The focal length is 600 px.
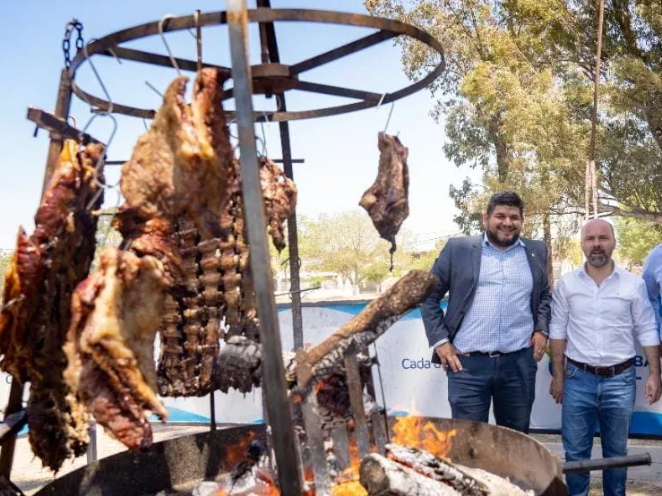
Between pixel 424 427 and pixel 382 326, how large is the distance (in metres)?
0.94

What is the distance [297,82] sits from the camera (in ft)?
10.6

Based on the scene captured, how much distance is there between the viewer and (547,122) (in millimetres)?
19757

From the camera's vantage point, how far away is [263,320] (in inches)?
60.4

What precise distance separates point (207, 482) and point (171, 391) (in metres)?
1.03

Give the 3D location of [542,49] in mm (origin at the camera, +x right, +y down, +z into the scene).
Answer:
(7600, -7123, 21579)

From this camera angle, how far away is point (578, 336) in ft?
14.9

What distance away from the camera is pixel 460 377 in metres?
4.36

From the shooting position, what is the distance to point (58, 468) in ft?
9.24

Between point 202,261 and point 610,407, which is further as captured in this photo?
point 610,407

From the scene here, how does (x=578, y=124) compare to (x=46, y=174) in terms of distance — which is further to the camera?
(x=578, y=124)

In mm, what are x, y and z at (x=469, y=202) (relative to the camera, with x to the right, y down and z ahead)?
(5720, -1855, 24582)

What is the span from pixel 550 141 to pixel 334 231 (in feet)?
107

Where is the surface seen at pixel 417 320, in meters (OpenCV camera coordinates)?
(1.10, 0.93, 7.55)

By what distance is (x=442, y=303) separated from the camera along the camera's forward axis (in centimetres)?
757

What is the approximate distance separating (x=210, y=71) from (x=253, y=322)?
1411 mm

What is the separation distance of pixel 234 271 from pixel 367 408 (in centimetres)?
115

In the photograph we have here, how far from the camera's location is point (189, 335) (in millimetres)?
2895

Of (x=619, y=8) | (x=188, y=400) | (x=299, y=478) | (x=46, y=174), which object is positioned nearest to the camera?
(x=299, y=478)

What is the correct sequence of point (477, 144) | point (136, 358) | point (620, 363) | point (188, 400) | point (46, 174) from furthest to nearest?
1. point (477, 144)
2. point (188, 400)
3. point (620, 363)
4. point (46, 174)
5. point (136, 358)

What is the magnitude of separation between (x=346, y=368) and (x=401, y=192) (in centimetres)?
130

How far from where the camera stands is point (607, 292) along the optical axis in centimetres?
448

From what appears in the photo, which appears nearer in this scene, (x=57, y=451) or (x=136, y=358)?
(x=136, y=358)
